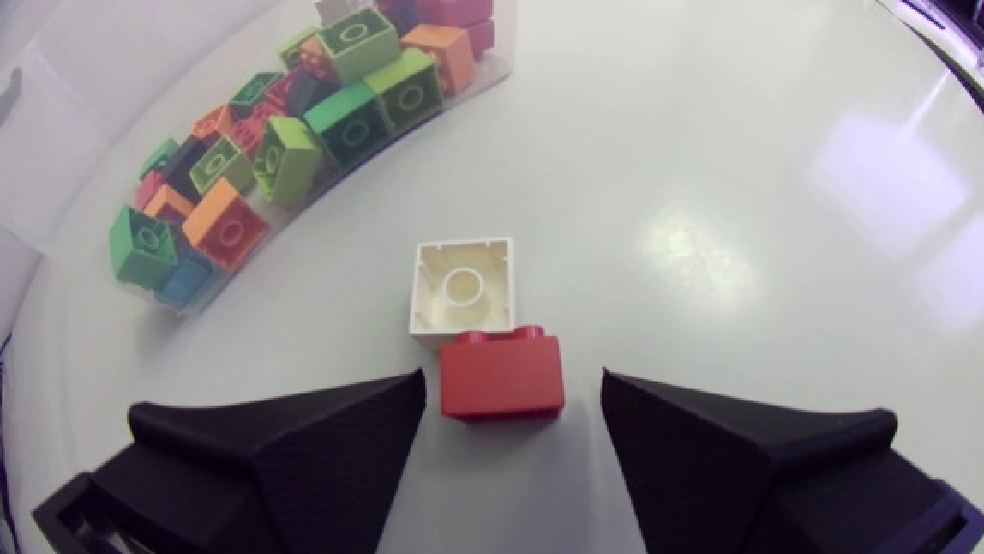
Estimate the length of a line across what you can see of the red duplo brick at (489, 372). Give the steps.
True size ≈ 3.2 cm
Endpoints: (440, 374), (562, 370)
Size in pixels = √((562 - 440)² + (374 - 370)²) = 122 px
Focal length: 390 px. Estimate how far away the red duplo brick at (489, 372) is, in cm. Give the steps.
Distance from the camera = focal length × true size / size in pixels = 390 × 3.2 / 122 = 10.2 cm
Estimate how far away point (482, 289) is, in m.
0.12
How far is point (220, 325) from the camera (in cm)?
14.6
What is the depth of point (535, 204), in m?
0.16
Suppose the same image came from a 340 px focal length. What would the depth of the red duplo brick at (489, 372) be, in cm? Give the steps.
Distance from the camera = focal length × true size / size in pixels = 340 × 3.2 / 122 = 8.9 cm
